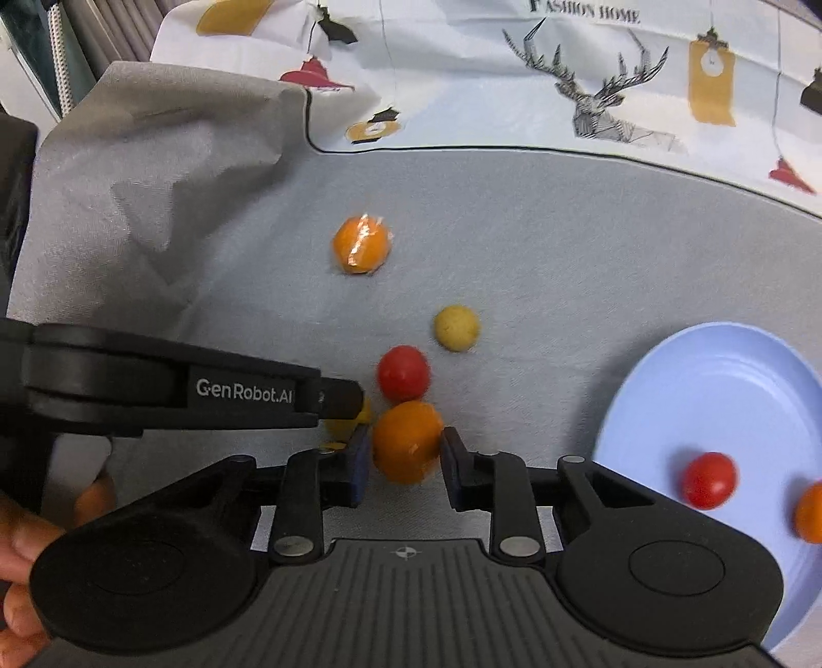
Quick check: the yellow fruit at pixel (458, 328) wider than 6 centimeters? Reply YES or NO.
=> NO
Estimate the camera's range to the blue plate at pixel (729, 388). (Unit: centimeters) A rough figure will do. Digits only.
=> 17
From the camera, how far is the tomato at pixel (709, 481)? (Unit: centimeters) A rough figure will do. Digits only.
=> 14
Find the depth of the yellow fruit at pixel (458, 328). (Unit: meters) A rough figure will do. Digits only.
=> 0.22
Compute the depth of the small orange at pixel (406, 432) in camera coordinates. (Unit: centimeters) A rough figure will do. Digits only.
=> 14
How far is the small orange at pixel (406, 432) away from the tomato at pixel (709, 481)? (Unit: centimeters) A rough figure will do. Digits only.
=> 15
